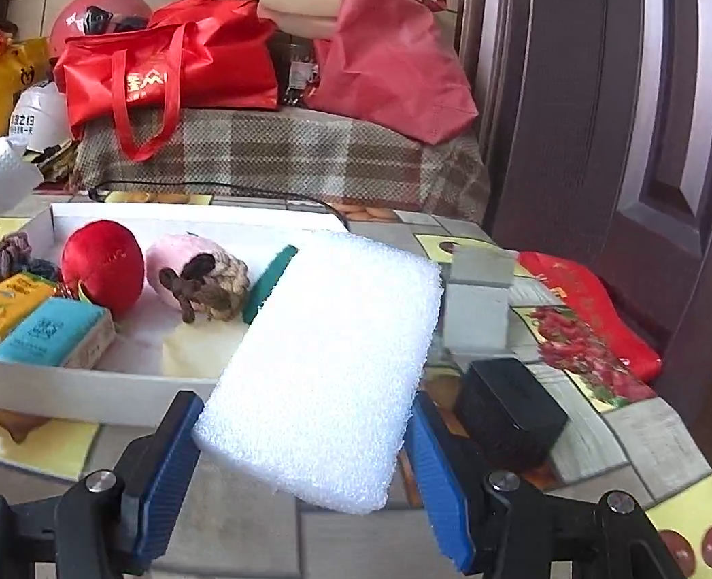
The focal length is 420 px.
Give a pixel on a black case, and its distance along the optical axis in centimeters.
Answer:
[512, 415], 20.4 centimeters

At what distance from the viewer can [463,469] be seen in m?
0.082

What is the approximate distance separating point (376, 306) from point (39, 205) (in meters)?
0.562

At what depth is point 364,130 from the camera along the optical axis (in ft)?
2.079

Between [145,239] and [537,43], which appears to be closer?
[145,239]

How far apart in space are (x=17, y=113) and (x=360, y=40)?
2.324ft

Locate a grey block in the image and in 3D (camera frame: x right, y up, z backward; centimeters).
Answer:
[478,292], at (9.4, -0.3, -31.4)

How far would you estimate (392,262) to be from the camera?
0.464 ft

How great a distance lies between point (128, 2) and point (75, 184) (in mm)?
406

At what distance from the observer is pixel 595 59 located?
608 mm

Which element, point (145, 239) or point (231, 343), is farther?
point (145, 239)

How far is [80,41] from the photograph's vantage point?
531 millimetres

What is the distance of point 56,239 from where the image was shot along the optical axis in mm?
345

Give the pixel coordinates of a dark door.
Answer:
(682,102)

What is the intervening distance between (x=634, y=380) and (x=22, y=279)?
0.475 meters

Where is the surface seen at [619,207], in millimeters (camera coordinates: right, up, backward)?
(461, 139, -615)

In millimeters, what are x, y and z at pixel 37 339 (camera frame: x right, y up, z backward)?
(-175, -28, -183)

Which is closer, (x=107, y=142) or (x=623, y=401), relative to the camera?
(x=623, y=401)

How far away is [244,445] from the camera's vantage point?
0.319 feet

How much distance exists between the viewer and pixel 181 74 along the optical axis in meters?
0.544
